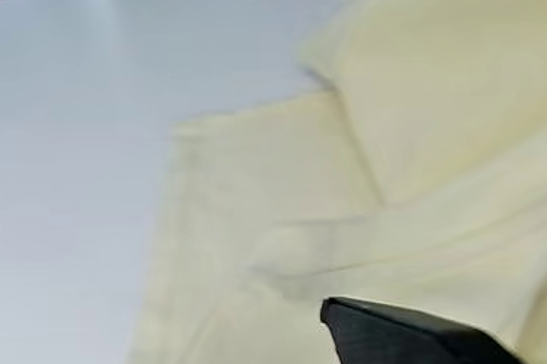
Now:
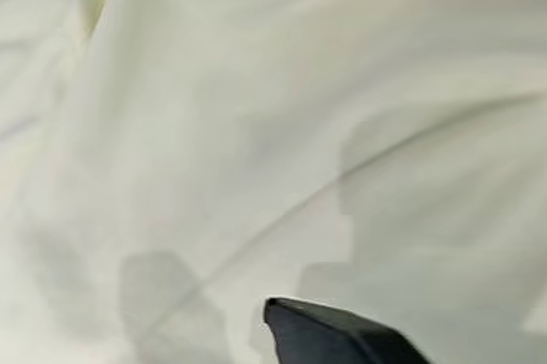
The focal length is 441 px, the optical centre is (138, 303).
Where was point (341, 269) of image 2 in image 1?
out of view
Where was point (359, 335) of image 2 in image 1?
on the gripper
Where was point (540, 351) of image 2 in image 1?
out of view
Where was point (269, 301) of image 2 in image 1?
on the gripper
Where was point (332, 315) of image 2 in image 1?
on the gripper
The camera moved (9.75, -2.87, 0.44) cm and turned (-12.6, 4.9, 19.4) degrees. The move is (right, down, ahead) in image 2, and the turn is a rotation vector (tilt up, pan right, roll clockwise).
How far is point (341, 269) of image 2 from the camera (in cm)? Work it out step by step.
In image 1: out of view, so can't triangulate
Depth by eye ~ 12.1 cm
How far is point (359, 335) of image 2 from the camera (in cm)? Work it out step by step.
In image 1: it moves with the camera, so can't triangulate
Depth by eye ~ 6.8 cm
